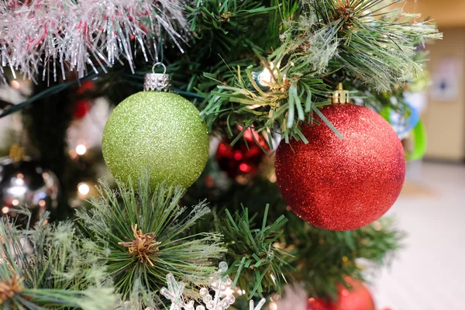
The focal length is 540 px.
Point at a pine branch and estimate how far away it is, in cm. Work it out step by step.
Position in the image: (149, 236)
Edge pixels: (77, 211), (214, 266)
Apparent size = √((214 - 77)² + (266 - 211)²) = 148 px
Real size ≈ 8.6 cm
Depth = focal length · real size / apparent size = 540 · 8.6 / 148 = 31.4 cm
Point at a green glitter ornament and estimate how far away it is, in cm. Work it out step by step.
Position in the image: (156, 136)
Edge pixels: (115, 108), (203, 168)
Apparent size = √((203 - 115)² + (168 - 108)²) = 107 px
Real size ≈ 6.5 cm
Depth = focal length · real size / apparent size = 540 · 6.5 / 107 = 32.8 cm
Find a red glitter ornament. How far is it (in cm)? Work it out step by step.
Position in the image: (342, 170)
Edge pixels: (287, 202), (396, 136)
Apparent size = √((396 - 287)² + (202 - 136)²) = 127 px
Real size ≈ 8.0 cm
Depth = focal length · real size / apparent size = 540 · 8.0 / 127 = 34.0 cm
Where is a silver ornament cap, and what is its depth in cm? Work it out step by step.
Position in the image: (157, 80)
Edge pixels: (143, 85), (170, 76)
Apparent size = √((170 - 143)² + (85 - 76)²) = 28 px
Real size ≈ 1.8 cm
Depth = focal length · real size / apparent size = 540 · 1.8 / 28 = 34.7 cm
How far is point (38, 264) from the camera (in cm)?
29.6
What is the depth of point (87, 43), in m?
0.333
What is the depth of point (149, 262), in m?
0.307
